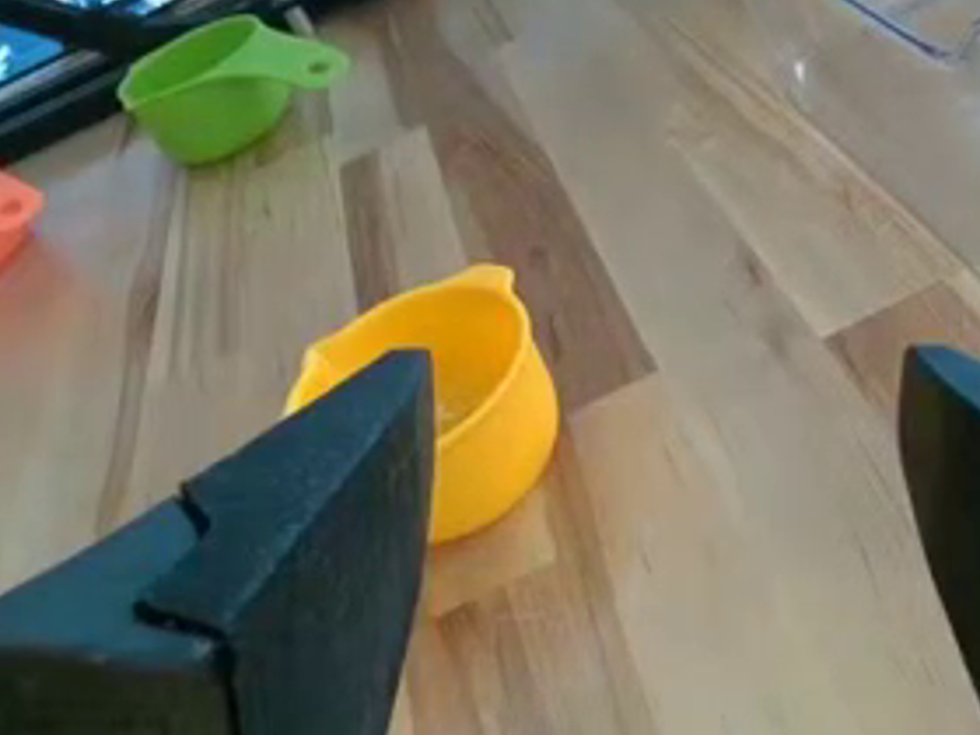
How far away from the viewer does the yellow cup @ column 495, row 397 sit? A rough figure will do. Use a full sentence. The camera is separated from the yellow cup @ column 495, row 397 by 0.29 m.
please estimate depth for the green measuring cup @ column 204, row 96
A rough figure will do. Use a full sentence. Seen from the camera, the green measuring cup @ column 204, row 96 lies at a depth of 0.55 m.
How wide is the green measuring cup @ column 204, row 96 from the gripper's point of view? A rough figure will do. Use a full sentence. To fit around the green measuring cup @ column 204, row 96, the fingers should spread 0.09 m.
